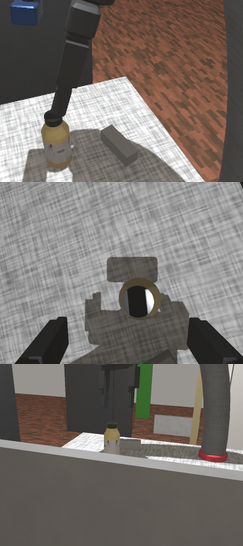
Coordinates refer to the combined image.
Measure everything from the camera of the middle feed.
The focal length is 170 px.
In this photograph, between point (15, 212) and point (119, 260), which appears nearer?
point (119, 260)

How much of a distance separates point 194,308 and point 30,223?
320 mm

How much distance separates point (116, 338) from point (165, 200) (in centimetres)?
23.9

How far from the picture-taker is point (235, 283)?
0.257m

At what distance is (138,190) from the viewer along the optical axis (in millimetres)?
289

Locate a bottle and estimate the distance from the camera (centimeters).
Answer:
[139, 298], 16.3 centimeters

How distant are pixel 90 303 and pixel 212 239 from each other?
22.0cm

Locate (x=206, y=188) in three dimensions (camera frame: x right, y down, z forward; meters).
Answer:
(0.134, -0.133, 0.273)

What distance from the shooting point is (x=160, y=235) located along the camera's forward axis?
0.278 metres

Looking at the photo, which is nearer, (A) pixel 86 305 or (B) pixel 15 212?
(A) pixel 86 305

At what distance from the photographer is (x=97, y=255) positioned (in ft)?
0.958

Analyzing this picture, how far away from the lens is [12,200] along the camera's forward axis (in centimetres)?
32.5

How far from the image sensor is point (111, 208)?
294mm

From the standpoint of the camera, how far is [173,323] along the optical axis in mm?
266

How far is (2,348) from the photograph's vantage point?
30.6 centimetres

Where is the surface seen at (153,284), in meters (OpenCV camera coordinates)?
(0.036, 0.012, 0.194)

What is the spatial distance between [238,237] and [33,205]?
1.157ft

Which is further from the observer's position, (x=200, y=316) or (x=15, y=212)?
(x=15, y=212)
